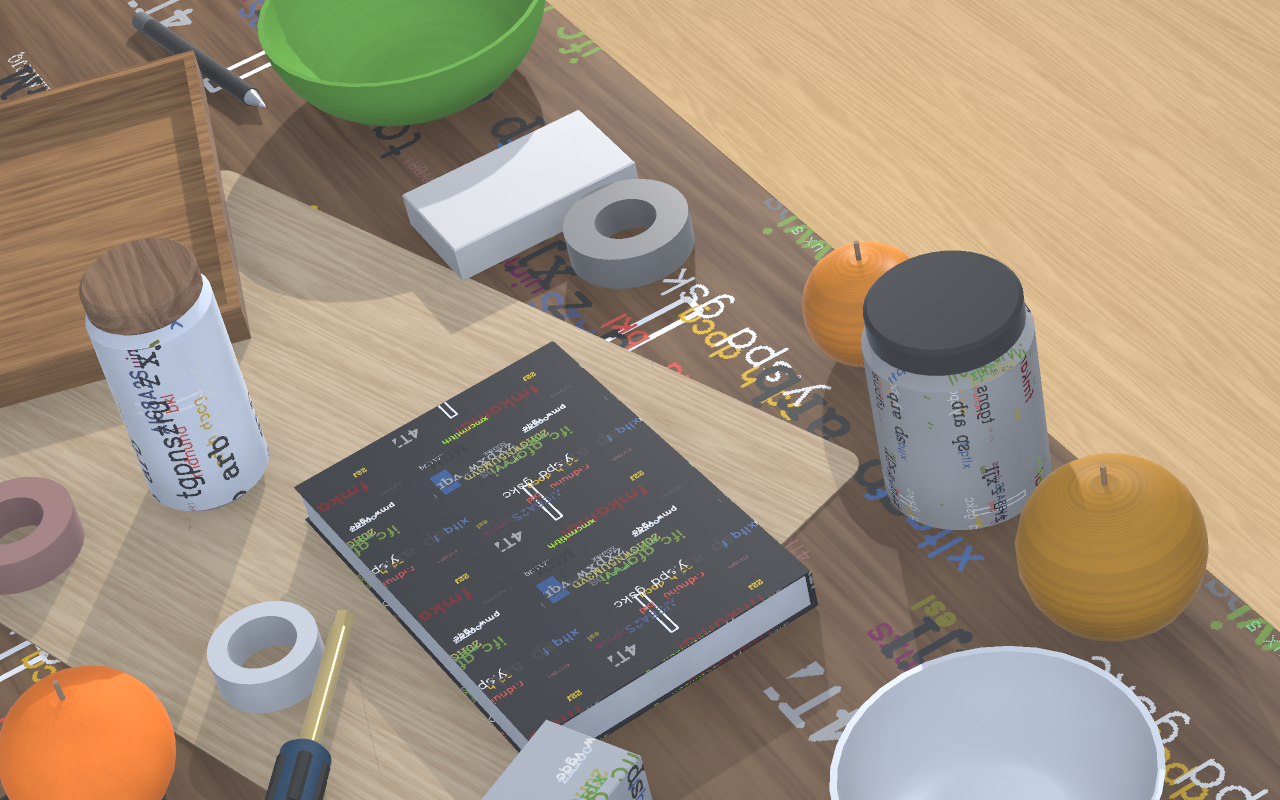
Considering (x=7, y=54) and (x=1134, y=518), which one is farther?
(x=7, y=54)

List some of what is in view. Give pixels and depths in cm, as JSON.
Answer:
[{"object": "jar", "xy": [173, 374], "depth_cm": 138.1}]

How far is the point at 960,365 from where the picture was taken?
127.7cm

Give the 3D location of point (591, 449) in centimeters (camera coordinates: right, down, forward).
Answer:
(-2.2, 2.3, 139.4)

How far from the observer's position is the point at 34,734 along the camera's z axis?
4.133 feet

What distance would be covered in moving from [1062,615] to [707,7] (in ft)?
5.960

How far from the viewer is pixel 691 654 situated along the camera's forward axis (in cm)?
129.7

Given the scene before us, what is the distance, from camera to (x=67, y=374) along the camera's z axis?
1526 millimetres

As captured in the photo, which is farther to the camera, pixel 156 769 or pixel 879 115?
pixel 879 115

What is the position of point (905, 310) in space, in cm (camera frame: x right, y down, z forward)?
(11.4, -3.8, 129.6)

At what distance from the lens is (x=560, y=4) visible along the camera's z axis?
120.11 inches

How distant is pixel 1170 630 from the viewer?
4.196 ft

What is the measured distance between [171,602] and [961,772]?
39.0cm

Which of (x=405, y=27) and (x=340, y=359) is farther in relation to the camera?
(x=405, y=27)

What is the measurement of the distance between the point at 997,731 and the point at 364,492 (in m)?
0.330

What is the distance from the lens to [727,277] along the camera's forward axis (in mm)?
1507

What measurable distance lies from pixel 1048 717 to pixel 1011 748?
20mm

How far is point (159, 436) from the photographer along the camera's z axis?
4.611 feet
